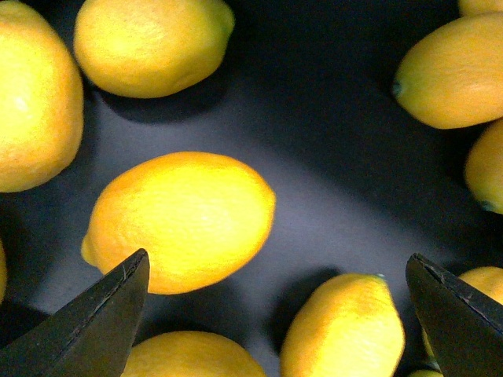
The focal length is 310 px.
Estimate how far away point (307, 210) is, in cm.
19.0
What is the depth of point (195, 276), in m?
0.13
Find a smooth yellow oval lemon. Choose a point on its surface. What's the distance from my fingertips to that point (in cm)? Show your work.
Where the fingertips would meet: at (276, 262), depth ≈ 10.0 cm
Smooth yellow oval lemon: at (41, 84), depth ≈ 12.8 cm
Forward = object depth − fingertip depth = 12.8 − 10.0 = 2.8 cm
Right of the fingertips ≈ -9.5 cm
Down from the fingertips ≈ -6.7 cm
Distance = √(forward² + right² + down²) = √(2.8² + (-9.5)² + (-6.7)²) = 12.0 cm
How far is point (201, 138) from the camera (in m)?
0.18
